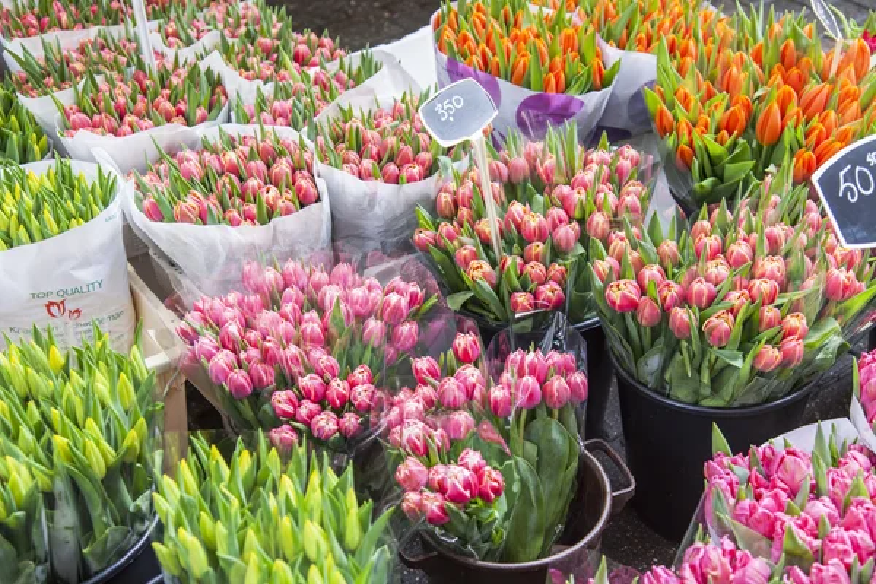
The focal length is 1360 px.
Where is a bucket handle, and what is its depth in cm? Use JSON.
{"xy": [624, 470], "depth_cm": 179.7}
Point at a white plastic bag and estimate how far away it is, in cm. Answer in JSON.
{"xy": [229, 243], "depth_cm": 204.2}
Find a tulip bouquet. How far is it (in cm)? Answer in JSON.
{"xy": [732, 300], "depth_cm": 179.7}
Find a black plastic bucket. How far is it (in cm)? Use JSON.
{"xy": [688, 446], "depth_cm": 195.0}
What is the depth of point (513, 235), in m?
1.999
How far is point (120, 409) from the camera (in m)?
1.682
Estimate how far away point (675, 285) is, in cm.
182.9
